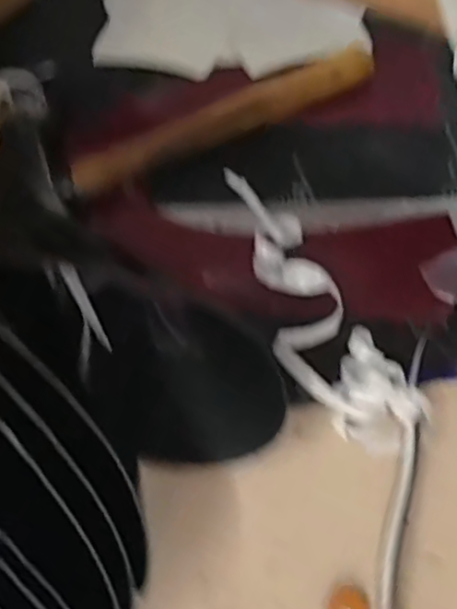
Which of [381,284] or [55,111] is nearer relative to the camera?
[381,284]

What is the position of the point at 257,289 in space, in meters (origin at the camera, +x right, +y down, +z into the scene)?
(0.017, -0.009, 0.390)

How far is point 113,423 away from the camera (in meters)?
0.354

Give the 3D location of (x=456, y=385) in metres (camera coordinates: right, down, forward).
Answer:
(0.120, 0.043, 0.347)

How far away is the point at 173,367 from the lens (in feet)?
1.172

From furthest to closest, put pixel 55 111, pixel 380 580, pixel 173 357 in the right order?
1. pixel 55 111
2. pixel 173 357
3. pixel 380 580

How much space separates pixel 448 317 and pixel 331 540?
147mm

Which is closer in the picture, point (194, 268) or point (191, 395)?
point (191, 395)

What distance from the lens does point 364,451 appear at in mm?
339

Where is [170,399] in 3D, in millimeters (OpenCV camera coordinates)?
(-31, 51, 353)

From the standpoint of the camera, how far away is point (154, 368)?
360 mm

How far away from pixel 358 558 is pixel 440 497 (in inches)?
2.04

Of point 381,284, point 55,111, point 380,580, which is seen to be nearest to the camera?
point 380,580

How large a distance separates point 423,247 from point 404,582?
193mm

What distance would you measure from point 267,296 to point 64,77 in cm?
22.6

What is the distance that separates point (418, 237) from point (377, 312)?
0.181 ft

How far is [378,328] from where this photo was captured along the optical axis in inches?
15.50

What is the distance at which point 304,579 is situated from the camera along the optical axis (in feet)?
1.066

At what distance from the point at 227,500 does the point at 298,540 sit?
0.041m

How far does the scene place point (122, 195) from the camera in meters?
0.428

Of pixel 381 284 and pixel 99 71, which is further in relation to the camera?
pixel 99 71

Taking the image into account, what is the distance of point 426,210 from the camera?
0.413 meters

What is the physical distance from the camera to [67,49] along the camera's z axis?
0.479 m
